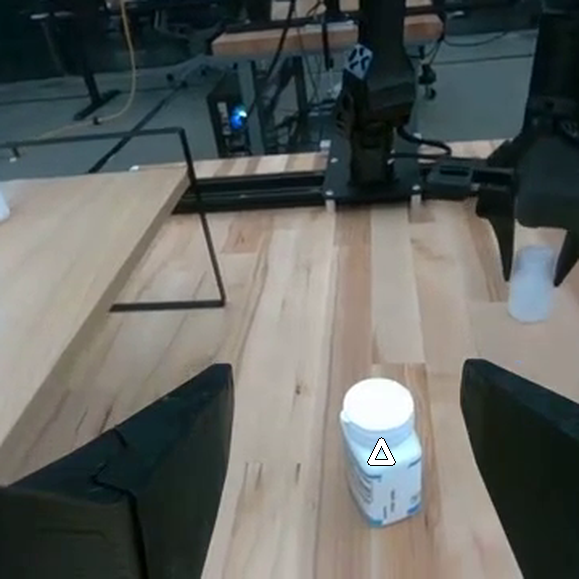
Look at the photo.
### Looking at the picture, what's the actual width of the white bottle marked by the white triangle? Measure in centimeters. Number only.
4.1

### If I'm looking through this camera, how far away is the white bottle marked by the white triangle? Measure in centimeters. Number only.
28.8

